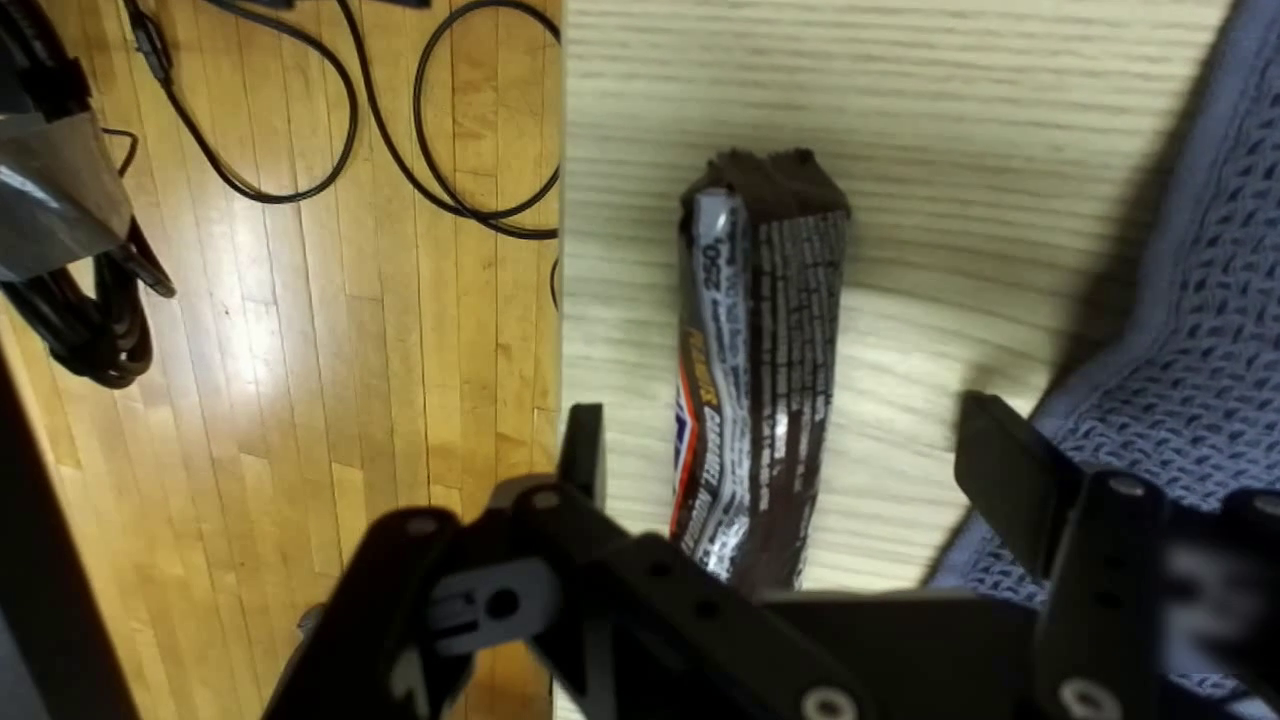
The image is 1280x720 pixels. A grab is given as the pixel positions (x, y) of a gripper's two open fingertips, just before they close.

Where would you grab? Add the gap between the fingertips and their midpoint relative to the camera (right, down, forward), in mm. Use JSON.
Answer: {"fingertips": [[640, 365], [881, 391]], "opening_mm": 54, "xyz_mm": [25, 6, 164]}

